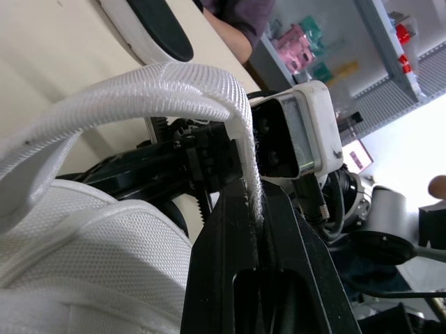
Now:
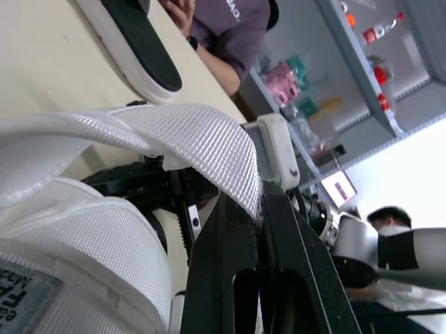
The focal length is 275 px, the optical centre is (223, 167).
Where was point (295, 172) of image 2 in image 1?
[339, 154]
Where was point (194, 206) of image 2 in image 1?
[217, 192]
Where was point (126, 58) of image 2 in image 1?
[130, 25]
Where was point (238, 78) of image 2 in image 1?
[250, 44]
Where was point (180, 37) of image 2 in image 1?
[186, 0]
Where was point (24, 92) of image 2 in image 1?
[16, 70]
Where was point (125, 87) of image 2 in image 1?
[131, 58]
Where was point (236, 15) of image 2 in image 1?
out of view
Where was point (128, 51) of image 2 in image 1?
[132, 16]
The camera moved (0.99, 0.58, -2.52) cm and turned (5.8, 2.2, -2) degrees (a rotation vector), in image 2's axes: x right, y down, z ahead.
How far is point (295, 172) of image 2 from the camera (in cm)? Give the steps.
Match in image 1: (339, 154)
Lens distortion: small
With the camera's turn undone = (339, 154) rotated by (-5.8, -2.2, 2) degrees = (327, 186)
Shift in x = 327 - 295 = 32 px
Pixels from centre = 327 - 223 = 104 px
Depth = (focal length × move right - pixels from centre × move ahead) / shift = (275 × 0.99 - 104 × (-2.52)) / 32 = (272.25 - (-262.08)) / 32 = 534.33 / 32 = 16.7 cm
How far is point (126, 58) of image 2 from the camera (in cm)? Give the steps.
Match in image 1: (130, 25)
Lens distortion: small
With the camera's turn undone = (130, 25) rotated by (-5.8, -2.2, 2) degrees = (127, 54)
Shift in y = 54 - 58 = -4 px, too small to triangulate
Depth by eye ≈ 28.6 cm
